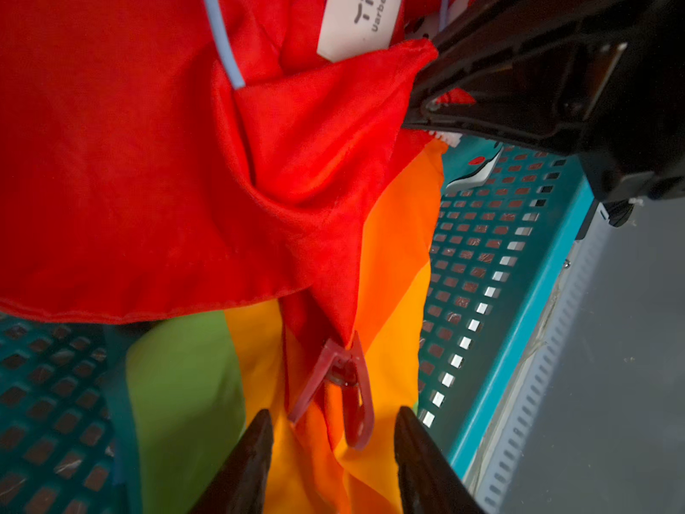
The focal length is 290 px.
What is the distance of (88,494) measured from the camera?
0.323ft

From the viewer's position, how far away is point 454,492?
6.3 centimetres

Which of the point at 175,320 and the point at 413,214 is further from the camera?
the point at 413,214

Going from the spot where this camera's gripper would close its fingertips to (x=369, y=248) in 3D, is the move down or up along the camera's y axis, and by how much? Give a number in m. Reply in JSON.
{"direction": "up", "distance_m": 0.054}

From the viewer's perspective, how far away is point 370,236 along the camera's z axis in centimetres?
12.8

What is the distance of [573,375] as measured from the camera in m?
0.33

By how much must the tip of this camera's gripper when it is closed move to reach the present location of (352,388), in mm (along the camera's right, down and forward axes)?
(7, -4, 12)

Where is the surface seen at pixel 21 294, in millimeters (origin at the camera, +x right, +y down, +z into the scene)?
(-103, 11, 89)

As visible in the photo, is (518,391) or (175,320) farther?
(518,391)

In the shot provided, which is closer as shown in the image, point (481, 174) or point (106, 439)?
point (106, 439)

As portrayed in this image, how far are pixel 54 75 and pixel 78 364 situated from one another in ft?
0.38

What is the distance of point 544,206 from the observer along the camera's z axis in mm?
178

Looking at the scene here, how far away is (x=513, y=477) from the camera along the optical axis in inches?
11.64

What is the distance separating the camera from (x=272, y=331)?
0.12 metres

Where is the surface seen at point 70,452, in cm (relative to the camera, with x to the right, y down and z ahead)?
(-10.2, 6.9, 10.5)

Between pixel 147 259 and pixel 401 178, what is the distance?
10.9 cm

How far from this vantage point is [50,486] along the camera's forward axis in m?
0.09

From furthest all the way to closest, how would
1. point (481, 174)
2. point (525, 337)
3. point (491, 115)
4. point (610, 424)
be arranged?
point (610, 424) > point (481, 174) > point (525, 337) > point (491, 115)

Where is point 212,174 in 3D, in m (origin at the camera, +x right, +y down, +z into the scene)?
(-0.046, -0.027, 0.099)

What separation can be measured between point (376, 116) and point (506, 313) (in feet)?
0.39

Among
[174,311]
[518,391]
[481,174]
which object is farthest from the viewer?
[518,391]

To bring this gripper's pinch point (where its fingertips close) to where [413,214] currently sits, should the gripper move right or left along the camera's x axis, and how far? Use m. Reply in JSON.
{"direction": "right", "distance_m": 0.035}

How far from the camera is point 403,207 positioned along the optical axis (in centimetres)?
13.3

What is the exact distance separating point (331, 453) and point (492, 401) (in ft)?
0.28

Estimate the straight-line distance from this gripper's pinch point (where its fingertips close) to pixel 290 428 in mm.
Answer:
24

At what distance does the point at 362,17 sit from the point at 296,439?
0.16 metres
